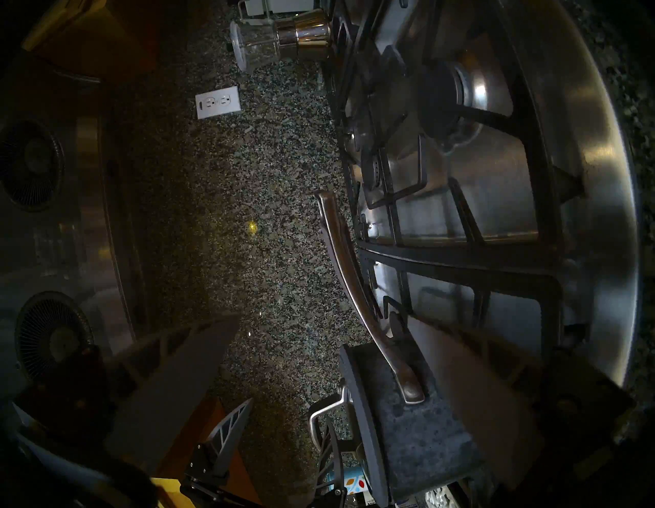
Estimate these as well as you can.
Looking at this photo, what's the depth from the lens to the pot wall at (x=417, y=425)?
The depth is 162 mm.
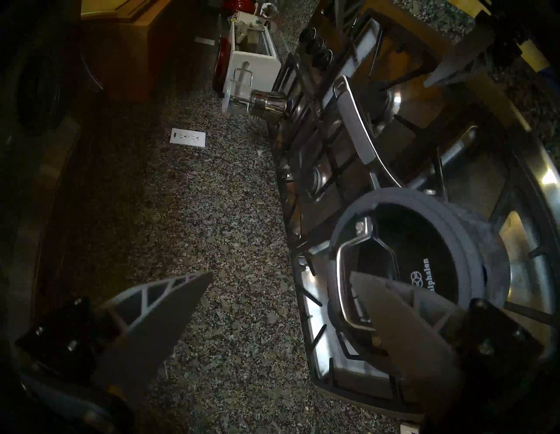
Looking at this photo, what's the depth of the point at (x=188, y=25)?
The depth is 1082 mm.
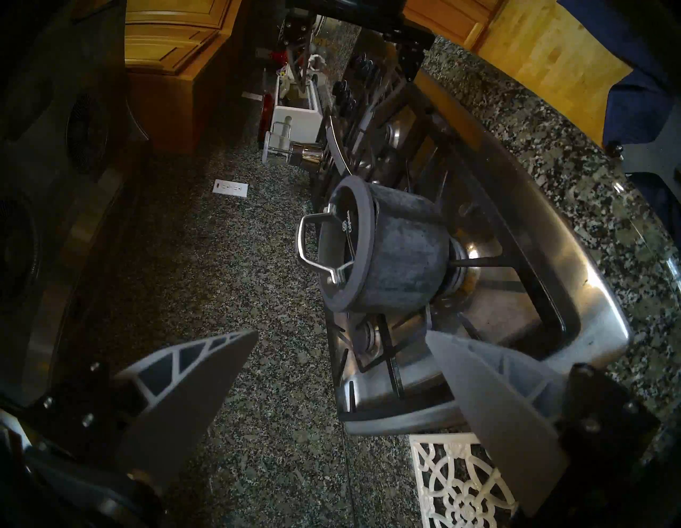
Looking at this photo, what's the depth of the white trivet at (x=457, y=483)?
The depth is 231 mm.
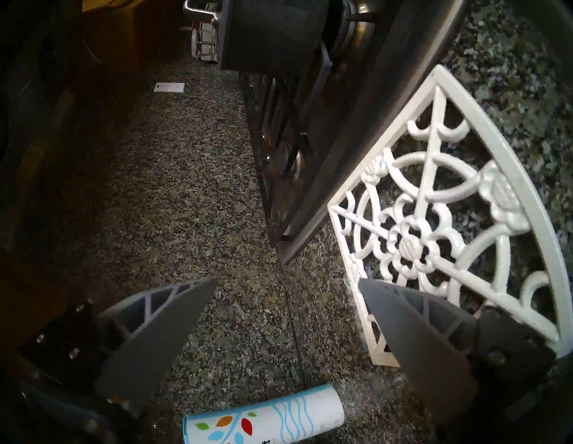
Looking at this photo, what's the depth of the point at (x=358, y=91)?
The depth is 167 mm.
